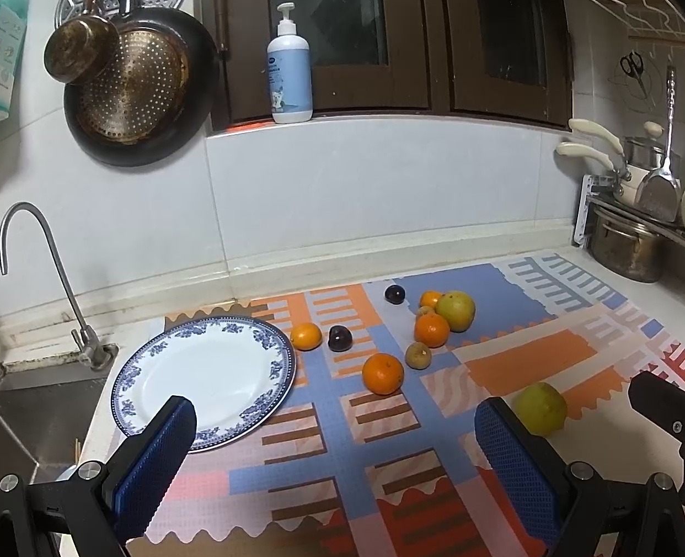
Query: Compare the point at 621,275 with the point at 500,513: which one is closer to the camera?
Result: the point at 500,513
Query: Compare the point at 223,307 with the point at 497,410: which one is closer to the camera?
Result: the point at 497,410
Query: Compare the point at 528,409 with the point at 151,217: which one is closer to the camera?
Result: the point at 528,409
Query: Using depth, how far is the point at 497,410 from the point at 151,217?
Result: roughly 482mm
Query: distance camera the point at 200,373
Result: roughly 350mm
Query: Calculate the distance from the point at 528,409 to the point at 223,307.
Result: roughly 408mm
